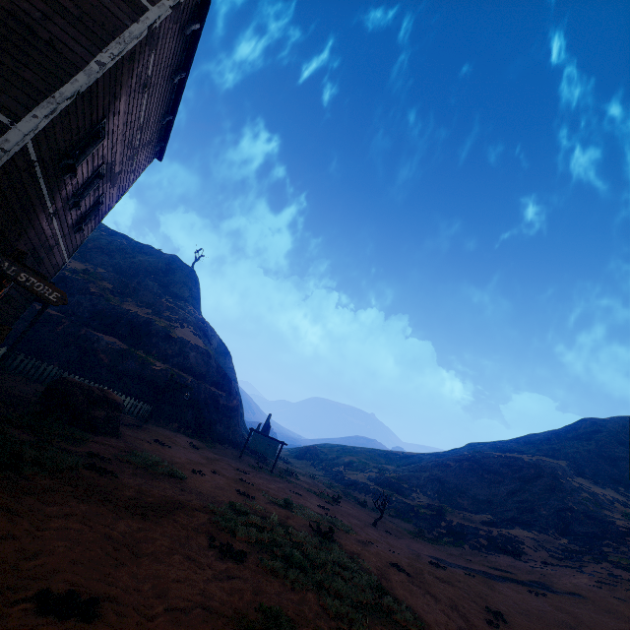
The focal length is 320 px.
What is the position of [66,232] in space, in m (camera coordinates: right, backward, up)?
(-7.79, -9.88, 2.58)

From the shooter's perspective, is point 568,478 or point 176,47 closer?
point 176,47

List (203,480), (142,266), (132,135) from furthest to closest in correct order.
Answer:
(142,266) → (203,480) → (132,135)

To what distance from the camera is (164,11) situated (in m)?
6.83

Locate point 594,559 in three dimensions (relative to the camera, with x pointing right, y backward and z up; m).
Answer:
(16.51, -18.64, -14.48)

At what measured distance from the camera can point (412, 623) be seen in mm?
6574

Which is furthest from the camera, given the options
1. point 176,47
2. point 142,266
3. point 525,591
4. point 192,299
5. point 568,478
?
point 192,299

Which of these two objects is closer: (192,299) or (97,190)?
(97,190)

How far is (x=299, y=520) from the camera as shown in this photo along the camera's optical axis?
11.6 m

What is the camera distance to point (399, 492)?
33594mm

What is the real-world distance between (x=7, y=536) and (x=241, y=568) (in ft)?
12.4

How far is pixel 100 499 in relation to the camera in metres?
5.91

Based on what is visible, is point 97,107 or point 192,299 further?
point 192,299

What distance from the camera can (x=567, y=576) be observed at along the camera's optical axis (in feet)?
53.5

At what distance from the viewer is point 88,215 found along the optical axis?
11.0 metres

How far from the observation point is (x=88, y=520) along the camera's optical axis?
16.6 ft

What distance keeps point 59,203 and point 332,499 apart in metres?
21.2

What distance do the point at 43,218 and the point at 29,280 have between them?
12.9 ft

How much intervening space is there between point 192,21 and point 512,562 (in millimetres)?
28823

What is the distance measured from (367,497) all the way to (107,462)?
28.8 metres

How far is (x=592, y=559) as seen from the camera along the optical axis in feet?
61.3

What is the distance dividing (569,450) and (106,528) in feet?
165

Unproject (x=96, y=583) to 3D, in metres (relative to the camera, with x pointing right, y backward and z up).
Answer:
(-2.67, -3.86, -3.28)
